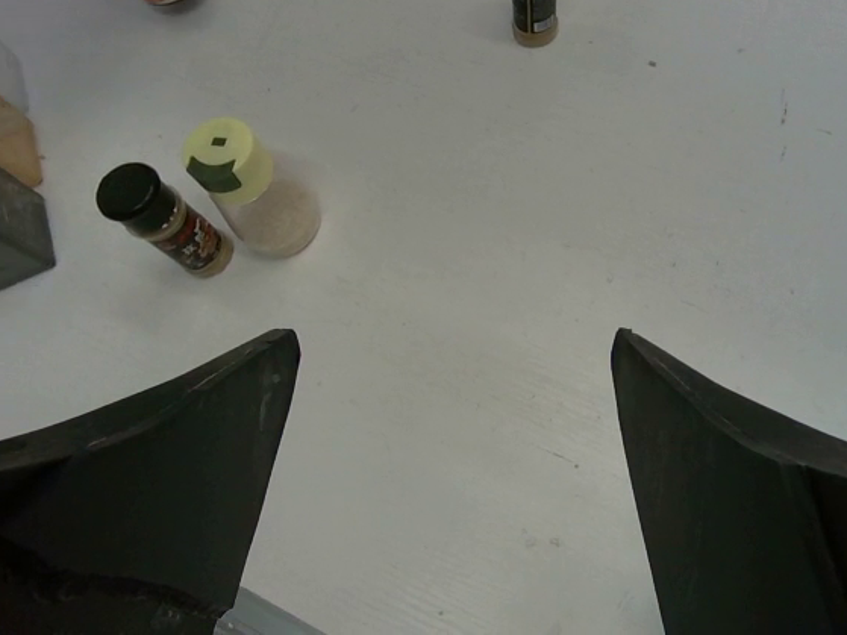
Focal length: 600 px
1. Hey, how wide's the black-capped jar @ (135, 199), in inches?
About 1.4 inches
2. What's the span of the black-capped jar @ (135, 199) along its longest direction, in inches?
About 4.1 inches
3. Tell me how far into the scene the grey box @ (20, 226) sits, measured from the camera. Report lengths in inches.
About 17.3 inches
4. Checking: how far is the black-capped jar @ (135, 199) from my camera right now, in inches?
About 14.2 inches
